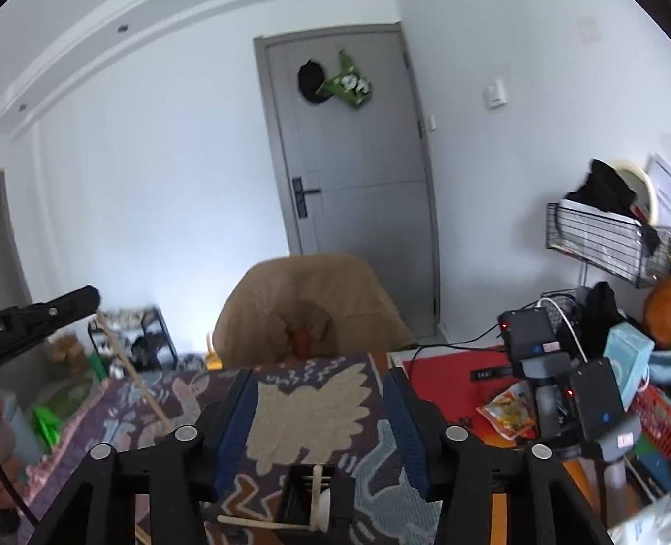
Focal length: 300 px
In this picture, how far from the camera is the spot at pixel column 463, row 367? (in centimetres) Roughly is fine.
49 cm
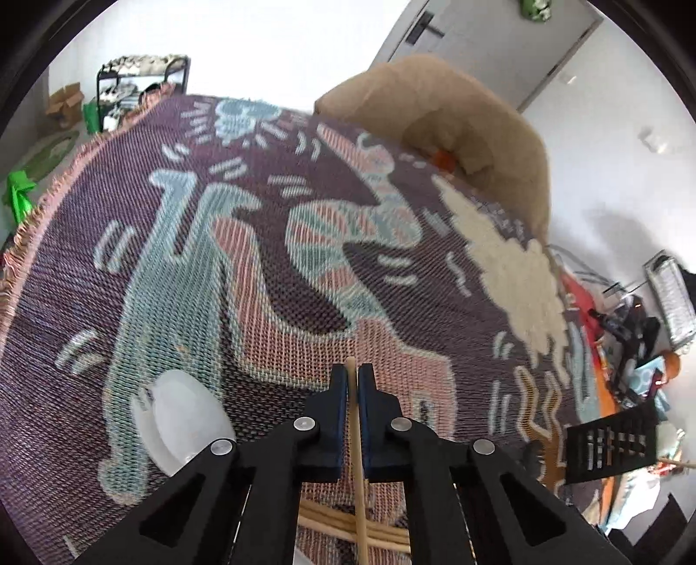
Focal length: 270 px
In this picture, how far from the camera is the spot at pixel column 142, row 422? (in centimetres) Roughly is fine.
9 cm
